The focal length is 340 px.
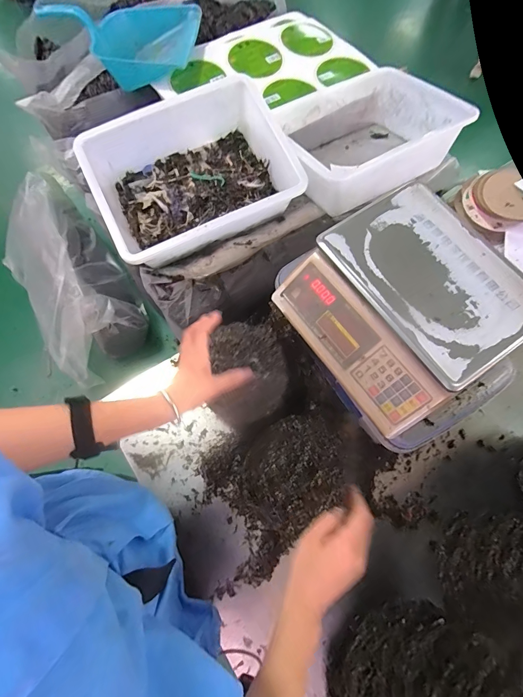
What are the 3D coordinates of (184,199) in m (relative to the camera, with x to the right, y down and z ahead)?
(-0.149, -0.288, 0.667)

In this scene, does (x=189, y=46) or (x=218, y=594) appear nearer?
(x=218, y=594)

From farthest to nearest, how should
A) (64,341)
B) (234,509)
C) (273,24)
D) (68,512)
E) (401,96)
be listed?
(64,341), (273,24), (401,96), (234,509), (68,512)

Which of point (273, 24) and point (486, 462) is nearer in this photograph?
point (486, 462)

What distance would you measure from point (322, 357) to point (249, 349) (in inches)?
5.44

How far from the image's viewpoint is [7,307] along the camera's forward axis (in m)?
1.450

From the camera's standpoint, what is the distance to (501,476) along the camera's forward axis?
718 mm

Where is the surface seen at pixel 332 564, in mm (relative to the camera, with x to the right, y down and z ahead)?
(82, 247, 396)

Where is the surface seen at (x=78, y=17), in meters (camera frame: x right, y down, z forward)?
(-0.410, -0.741, 0.773)

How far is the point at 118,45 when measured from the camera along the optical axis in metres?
0.823

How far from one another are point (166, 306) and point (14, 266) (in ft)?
3.892

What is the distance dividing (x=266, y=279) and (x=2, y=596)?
2.040 feet

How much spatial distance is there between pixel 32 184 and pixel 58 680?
1.546m

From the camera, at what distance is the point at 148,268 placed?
677 millimetres

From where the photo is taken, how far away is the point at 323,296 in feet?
1.920

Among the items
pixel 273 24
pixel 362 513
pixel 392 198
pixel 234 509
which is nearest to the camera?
pixel 362 513

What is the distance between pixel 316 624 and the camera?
1.225 feet

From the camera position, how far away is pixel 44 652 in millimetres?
179

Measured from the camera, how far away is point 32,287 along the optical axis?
1.456 metres

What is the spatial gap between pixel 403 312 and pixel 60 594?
0.502 metres

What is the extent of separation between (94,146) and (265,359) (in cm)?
50.3

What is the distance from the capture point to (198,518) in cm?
68.2

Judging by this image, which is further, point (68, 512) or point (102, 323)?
point (102, 323)
